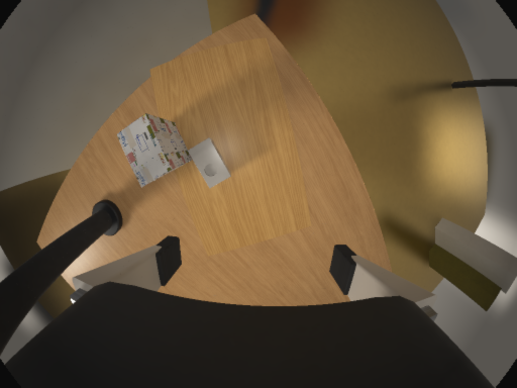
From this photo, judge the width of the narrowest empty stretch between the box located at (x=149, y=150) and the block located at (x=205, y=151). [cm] approx. 0.8 cm
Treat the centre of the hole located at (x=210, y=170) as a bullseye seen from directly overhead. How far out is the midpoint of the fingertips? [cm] approx. 5.1 cm
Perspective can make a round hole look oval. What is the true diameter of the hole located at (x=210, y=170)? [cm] approx. 2.3 cm
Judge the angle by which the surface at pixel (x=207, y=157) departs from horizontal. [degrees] approx. 0 degrees
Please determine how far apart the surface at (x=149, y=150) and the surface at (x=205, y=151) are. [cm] approx. 12.0 cm
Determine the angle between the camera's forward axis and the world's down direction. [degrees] approx. 17 degrees
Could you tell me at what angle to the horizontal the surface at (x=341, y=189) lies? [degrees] approx. 0 degrees
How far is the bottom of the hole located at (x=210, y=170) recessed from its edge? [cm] approx. 0.6 cm
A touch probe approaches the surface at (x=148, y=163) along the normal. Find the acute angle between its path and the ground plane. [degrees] approx. 90 degrees
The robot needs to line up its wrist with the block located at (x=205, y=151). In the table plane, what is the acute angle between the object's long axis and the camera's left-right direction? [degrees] approx. 62 degrees
